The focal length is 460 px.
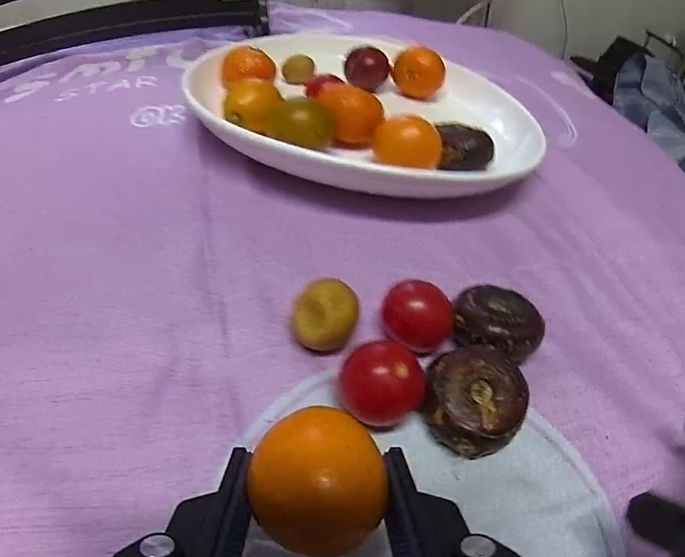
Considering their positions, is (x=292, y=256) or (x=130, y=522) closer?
(x=130, y=522)

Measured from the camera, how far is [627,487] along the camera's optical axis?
5.96 inches

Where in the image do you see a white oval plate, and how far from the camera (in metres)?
(507, 175), 0.235 metres

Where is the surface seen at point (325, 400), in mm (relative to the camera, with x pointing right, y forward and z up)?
(-6, 162, -44)

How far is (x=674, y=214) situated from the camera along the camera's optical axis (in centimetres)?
32.7

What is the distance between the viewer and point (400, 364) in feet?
0.485

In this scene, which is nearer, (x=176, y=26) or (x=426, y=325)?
(x=426, y=325)

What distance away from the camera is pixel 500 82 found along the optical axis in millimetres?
429

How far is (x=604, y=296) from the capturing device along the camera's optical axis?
9.20 inches

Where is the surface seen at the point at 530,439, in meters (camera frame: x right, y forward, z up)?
(0.077, 0.163, -0.062)

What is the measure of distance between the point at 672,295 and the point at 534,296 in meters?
0.125

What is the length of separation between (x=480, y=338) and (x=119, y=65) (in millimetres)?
396

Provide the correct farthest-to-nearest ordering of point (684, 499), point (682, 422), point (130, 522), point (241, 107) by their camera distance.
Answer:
point (241, 107) > point (682, 422) > point (684, 499) > point (130, 522)

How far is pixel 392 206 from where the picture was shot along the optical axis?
0.253 meters

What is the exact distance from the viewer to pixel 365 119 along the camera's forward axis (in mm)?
264

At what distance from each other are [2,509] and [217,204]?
0.175 meters

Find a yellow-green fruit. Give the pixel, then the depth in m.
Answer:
[324, 313], 0.163 m

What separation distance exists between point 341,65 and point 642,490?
38.3cm

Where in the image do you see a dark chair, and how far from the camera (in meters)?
(101,12), 0.360 meters

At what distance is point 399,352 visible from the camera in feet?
0.494
